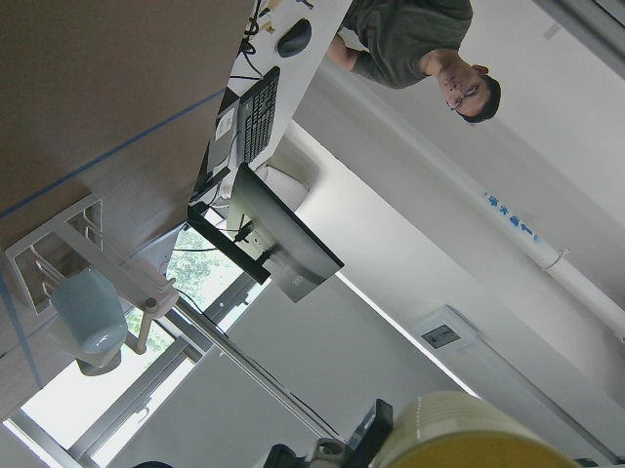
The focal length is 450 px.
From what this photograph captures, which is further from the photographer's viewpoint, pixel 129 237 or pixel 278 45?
pixel 278 45

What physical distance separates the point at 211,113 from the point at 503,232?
6.822 ft

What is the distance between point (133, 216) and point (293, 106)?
0.870 m

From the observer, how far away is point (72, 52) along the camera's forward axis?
40.6 cm

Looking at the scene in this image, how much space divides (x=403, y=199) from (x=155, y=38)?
2.002m

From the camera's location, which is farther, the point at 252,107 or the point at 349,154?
the point at 349,154

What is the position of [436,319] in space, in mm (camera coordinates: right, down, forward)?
(701, 472, 2587)

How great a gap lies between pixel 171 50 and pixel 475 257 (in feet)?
6.975

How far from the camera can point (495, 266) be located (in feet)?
7.850

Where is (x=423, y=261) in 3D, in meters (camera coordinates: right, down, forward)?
(0.597, 0.137, 2.456)

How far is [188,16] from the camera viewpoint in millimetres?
510

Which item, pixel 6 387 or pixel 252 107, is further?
pixel 252 107

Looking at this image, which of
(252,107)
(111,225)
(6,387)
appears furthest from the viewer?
(252,107)

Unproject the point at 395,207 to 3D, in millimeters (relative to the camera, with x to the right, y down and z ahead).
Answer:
(429, -152, 2349)

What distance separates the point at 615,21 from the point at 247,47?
53.1 centimetres

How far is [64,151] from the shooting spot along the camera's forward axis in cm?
50.3

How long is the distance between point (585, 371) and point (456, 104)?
156.0 centimetres

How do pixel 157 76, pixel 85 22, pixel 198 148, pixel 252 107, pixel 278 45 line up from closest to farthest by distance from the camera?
pixel 85 22
pixel 157 76
pixel 198 148
pixel 278 45
pixel 252 107

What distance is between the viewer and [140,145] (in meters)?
0.633

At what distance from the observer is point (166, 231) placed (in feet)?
3.334

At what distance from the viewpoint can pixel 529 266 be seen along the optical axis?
246.5cm

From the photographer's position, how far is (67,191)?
1.856 feet

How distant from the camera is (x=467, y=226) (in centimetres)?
243.3
